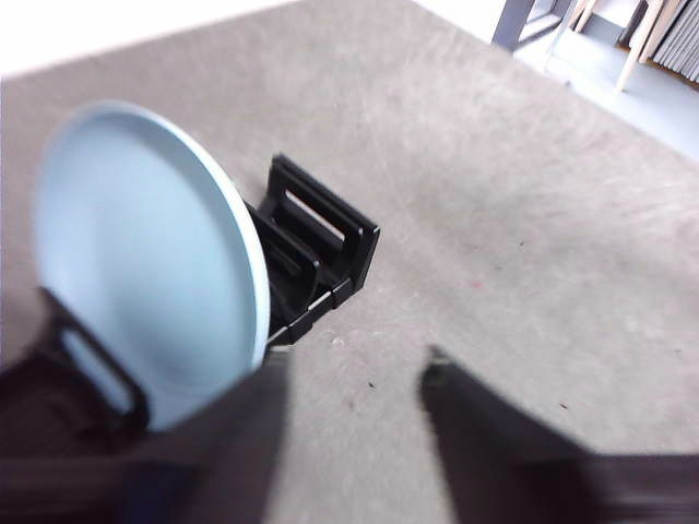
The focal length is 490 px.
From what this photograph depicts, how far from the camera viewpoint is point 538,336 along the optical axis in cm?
45.7

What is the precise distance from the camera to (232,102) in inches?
23.74

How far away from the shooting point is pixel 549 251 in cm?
53.4

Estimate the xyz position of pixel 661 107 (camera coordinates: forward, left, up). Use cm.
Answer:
(250.9, -152.8, 78.3)

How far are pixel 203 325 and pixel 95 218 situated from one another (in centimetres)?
11.5

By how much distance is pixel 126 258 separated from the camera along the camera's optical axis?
1.072ft

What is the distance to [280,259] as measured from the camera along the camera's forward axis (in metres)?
0.433

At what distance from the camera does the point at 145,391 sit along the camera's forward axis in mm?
297

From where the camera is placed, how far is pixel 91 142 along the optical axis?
1.005 feet

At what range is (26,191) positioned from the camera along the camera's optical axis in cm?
46.2

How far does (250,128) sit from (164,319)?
1.074 ft

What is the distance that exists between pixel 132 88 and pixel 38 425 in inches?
15.90

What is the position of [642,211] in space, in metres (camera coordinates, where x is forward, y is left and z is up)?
(0.610, -0.348, 0.063)

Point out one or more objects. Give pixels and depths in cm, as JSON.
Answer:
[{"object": "blue plate", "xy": [141, 262], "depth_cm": 31.9}]

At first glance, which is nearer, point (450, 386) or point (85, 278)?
point (450, 386)

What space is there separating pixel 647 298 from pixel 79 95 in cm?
65.1

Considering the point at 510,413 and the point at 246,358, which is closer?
the point at 510,413

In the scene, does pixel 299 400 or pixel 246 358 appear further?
pixel 299 400
